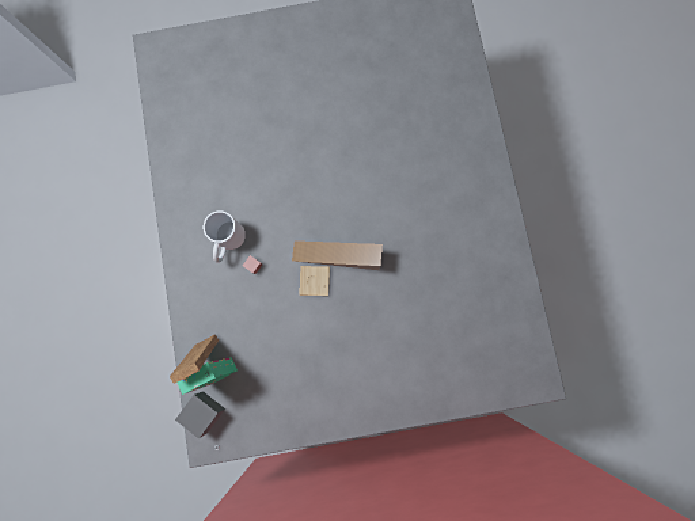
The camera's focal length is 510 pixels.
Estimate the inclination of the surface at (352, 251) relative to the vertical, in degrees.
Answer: approx. 69 deg
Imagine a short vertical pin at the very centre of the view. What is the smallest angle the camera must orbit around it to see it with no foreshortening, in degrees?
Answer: approx. 82 deg
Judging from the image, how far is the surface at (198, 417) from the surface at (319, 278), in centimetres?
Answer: approx. 36.9 cm
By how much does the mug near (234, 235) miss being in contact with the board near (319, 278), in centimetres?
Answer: approx. 13.9 cm
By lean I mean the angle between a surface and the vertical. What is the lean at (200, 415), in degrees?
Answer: approx. 90 deg
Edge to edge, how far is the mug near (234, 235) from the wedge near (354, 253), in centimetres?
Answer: approx. 10.9 cm
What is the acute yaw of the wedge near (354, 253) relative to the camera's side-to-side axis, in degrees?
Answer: approx. 6 deg
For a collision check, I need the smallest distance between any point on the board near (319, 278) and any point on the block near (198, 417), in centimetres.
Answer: approx. 28.2 cm
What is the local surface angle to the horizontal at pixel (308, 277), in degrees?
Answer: approx. 7 deg
